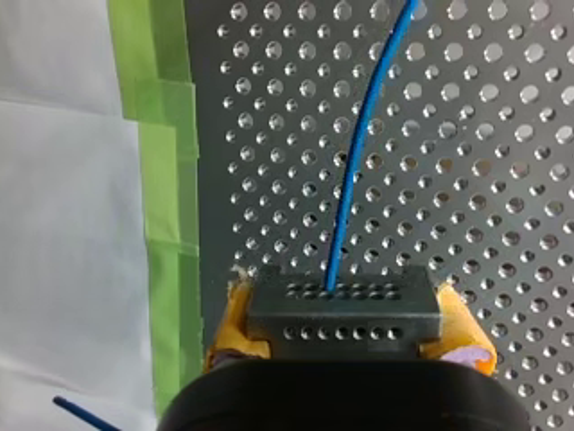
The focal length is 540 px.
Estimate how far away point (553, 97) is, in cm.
27.8
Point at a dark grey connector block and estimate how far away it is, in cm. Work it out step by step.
Position in the image: (343, 299)
Opposite edges: (248, 312), (438, 312)
Apparent size = 438 - 248 = 190 px
Physical size ≈ 4.4 cm
Distance from the camera = focal length · physical size / apparent size = 540 · 4.4 / 190 = 12.5 cm
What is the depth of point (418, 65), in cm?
29.0
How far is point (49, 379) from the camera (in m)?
0.472
